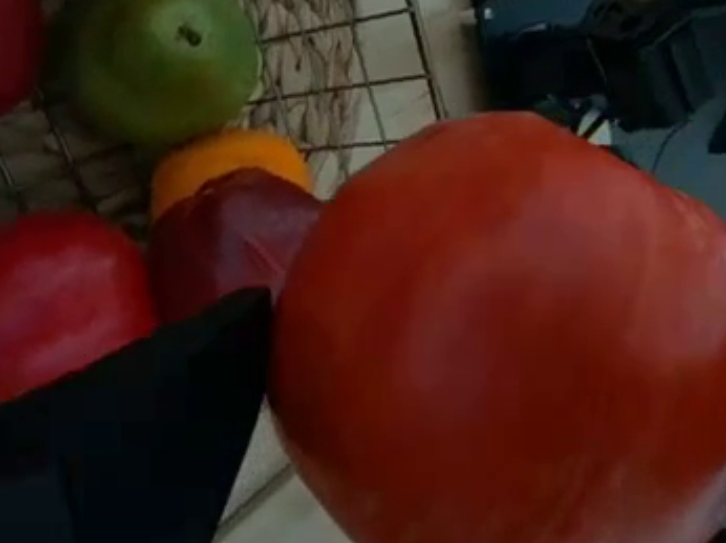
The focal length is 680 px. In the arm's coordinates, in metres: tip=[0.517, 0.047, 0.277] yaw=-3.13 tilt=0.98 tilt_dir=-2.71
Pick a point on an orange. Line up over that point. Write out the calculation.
Orange: at (236, 149)
Spot straight below the gripper: (8, 259)
Error right in the picture ≈ 0.090 m
Error up in the picture ≈ 0.043 m
Picture right, in the arm's axes = (cos(yaw), sin(yaw)) = (cos(-3.13), sin(-3.13)) = (-1.000, -0.012)
Picture up, in the arm's axes = (-sin(yaw), cos(yaw)) = (0.012, -1.000)
Move = error right · picture right + error up · picture up = 0.090 · (-1.000, -0.012) + 0.043 · (0.012, -1.000) = (-0.089, -0.044) m
Target = tip + move = (0.517, 0.047) + (-0.089, -0.044) = (0.428, 0.003) m
Distance to move = √((-0.089)² + (-0.044)²) = 0.099 m
Already lined up (within 0.02 m)? 0.099 ≥ 0.02, so no
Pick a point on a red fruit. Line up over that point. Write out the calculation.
Red fruit: at (521, 332)
Spot straight below the gripper: (8, 259)
Error right in the picture ≈ -0.026 m, ignoring height (the point only appears right of the landing spot because of the viewpoint)
Error up in the picture ≈ 0.004 m
Picture right, in the arm's axes = (cos(yaw), sin(yaw)) = (cos(-3.13), sin(-3.13)) = (-1.000, -0.012)
Picture up, in the arm's axes = (-sin(yaw), cos(yaw)) = (0.012, -1.000)
Move = error right · picture right + error up · picture up = -0.026 · (-1.000, -0.012) + 0.004 · (0.012, -1.000) = (0.026, -0.004) m
Target = tip + move = (0.517, 0.047) + (0.026, -0.004) = (0.543, 0.043) m
Distance to move = √(0.026² + (-0.004)²) = 0.026 m
Already lined up (within 0.02 m)? 0.026 ≥ 0.02, so no
